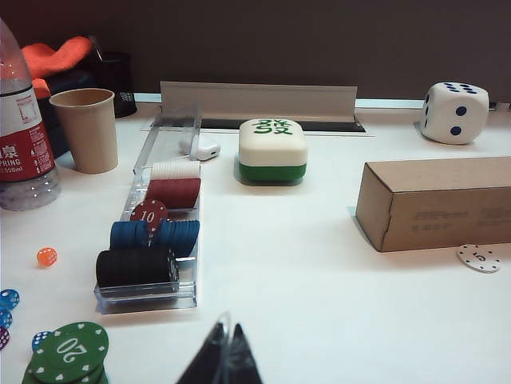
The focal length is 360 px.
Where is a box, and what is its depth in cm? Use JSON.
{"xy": [417, 204], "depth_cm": 33.4}
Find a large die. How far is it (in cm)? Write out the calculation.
Location: (455, 108)
Edges: (449, 143), (459, 83)
Size in pixels = √((459 − 449)² + (143 − 83)²) = 61 px
Real size ≈ 10.1 cm
Distance = focal length × real size ÷ size in pixels = 360 × 10.1 ÷ 61 = 59.6 cm
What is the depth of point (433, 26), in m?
0.663
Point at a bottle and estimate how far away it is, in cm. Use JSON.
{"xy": [29, 176], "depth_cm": 38.8}
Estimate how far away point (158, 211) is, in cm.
36.5
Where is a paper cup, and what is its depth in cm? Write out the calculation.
Location: (84, 110)
Edges: (81, 89), (86, 173)
Size in pixels = √((86 − 81)² + (173 − 89)²) = 84 px
Real size ≈ 11.0 cm
Distance = focal length × real size ÷ size in pixels = 360 × 11.0 ÷ 84 = 47.1 cm
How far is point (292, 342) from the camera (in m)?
0.266
